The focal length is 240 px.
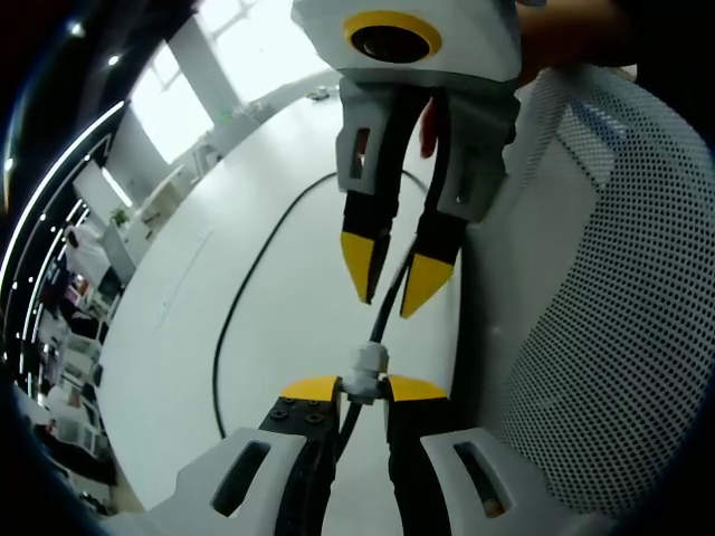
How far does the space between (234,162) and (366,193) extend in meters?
1.104

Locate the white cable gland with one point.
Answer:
(365, 370)

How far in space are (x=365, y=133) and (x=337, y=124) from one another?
735mm

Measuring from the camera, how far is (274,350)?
0.255 metres

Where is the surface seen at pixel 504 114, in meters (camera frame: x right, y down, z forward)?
(0.055, -0.063, 0.066)

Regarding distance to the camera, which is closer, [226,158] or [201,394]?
[201,394]

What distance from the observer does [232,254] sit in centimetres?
40.8

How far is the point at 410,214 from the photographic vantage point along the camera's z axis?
0.317 meters

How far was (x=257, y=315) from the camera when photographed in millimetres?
295

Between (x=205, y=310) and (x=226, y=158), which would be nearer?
(x=205, y=310)

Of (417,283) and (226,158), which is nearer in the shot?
(417,283)

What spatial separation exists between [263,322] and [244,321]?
0.038 m

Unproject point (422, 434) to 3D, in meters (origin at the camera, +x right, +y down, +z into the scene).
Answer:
(0.018, 0.050, 0.059)

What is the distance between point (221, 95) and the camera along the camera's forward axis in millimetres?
1795

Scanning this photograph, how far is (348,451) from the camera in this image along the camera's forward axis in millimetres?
168

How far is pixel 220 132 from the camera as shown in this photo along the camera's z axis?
3.649ft

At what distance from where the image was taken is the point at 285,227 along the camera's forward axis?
0.397 metres

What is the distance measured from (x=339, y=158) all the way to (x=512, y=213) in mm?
173
